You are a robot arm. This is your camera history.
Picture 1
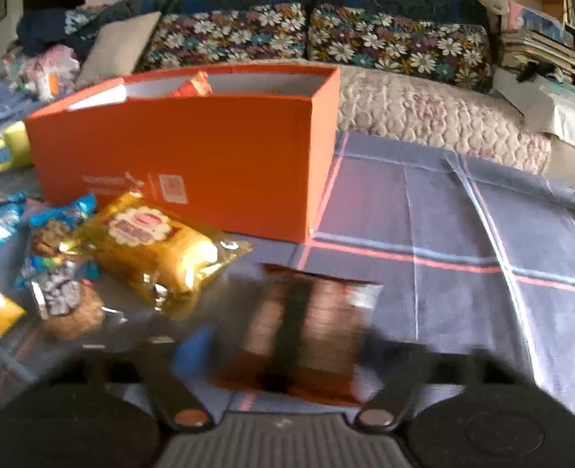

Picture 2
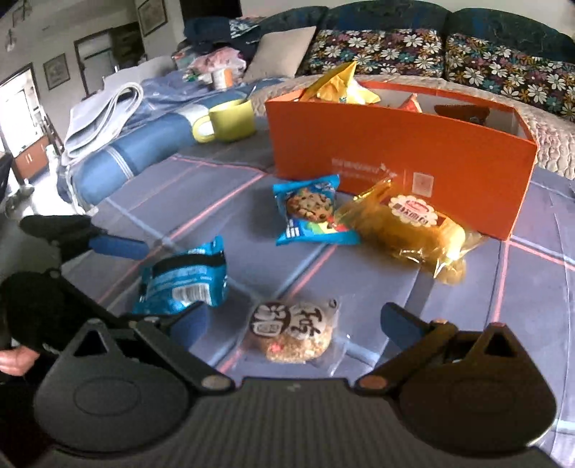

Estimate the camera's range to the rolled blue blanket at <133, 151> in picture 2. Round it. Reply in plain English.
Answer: 74 cm from the camera.
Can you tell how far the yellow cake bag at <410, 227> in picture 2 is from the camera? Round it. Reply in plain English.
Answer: 19 cm, roughly.
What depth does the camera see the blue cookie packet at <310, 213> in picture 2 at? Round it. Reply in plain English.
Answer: Approximately 24 cm.
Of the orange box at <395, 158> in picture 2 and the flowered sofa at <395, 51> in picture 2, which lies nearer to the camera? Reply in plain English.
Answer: Going with the orange box.
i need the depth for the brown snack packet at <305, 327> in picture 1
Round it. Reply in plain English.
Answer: I'd say 13 cm.
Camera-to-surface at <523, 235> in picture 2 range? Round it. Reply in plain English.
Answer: Around 20 cm.
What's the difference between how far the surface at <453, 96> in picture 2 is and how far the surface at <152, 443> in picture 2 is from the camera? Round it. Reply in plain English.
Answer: About 25 cm.
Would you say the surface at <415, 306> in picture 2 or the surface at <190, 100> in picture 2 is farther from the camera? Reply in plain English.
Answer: The surface at <190, 100> in picture 2 is further away.
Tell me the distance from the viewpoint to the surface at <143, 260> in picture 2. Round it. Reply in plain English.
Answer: It's about 26 cm away.
